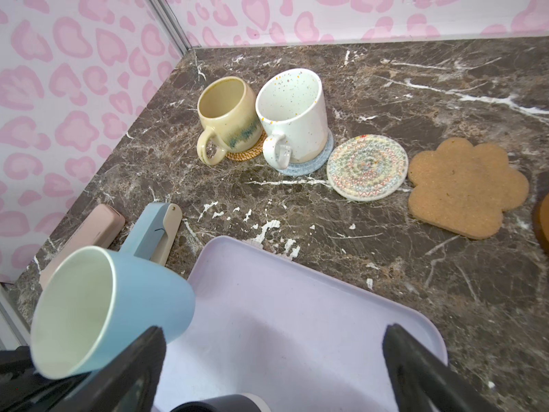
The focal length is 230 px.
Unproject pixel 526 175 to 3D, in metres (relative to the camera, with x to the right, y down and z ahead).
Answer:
(0.289, -0.033, 0.269)

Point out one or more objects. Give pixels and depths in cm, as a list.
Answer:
- light blue mug (112, 310): 15.3 cm
- worktop (408, 89): 37.1 cm
- grey-blue coaster (313, 165): 35.8 cm
- woven orange-tan coaster (247, 154): 41.3 cm

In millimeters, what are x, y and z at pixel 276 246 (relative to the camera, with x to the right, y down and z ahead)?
(2, 54, 327)

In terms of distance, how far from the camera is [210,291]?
32.7cm

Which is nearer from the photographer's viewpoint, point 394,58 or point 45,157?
point 394,58

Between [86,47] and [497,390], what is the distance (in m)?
0.869

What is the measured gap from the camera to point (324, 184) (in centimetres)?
34.6

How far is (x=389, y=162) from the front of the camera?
32.0 cm

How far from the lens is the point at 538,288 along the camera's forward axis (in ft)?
0.738

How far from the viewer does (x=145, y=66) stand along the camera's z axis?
0.649 metres

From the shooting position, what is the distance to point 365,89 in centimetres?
39.9

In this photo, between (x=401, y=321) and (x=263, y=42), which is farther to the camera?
(x=263, y=42)

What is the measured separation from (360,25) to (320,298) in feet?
1.618

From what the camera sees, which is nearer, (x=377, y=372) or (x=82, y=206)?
(x=377, y=372)

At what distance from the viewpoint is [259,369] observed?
266mm

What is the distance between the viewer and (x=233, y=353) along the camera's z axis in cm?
28.3

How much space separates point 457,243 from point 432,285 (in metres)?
0.054

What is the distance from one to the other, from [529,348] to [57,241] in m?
0.749
